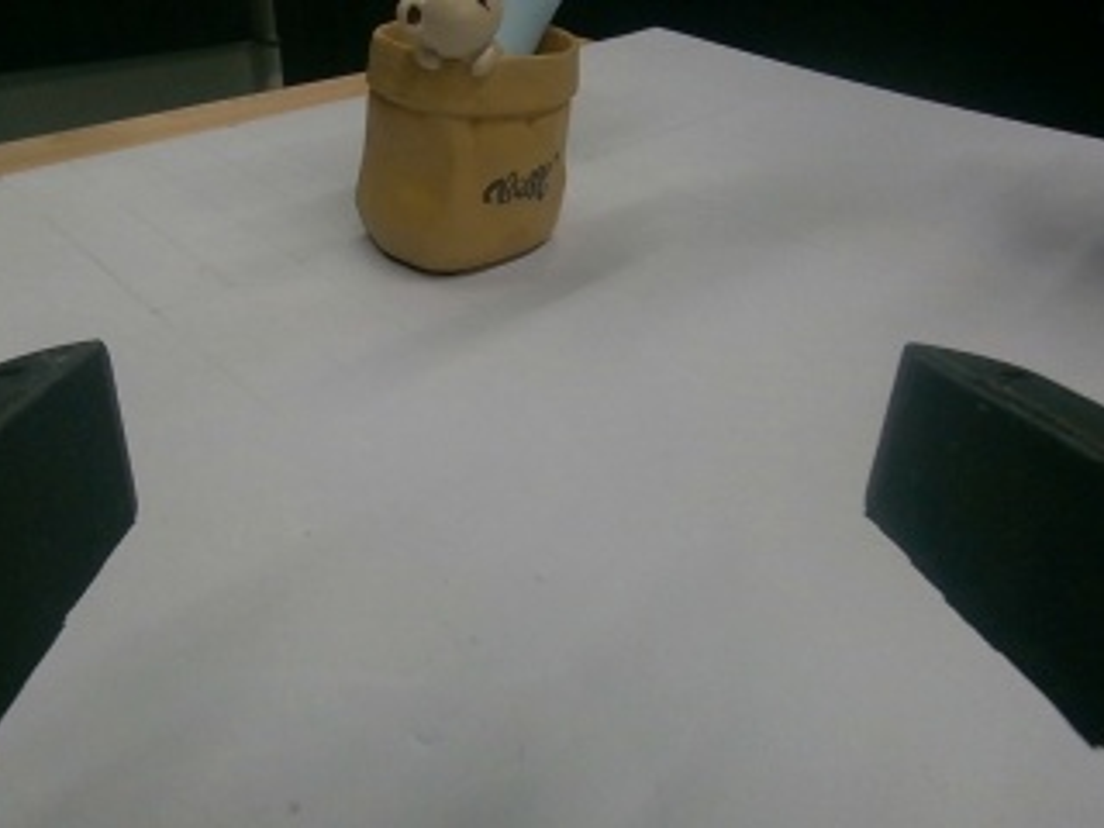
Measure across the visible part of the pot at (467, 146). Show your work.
Real size ≈ 7.6 cm
Edge pixels: (369, 126), (568, 144)
Size in the image = √((568 − 369)² + (144 − 126)²) = 200 px
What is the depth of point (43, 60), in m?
1.478
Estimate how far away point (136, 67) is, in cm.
159.6
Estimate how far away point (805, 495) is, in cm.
20.6
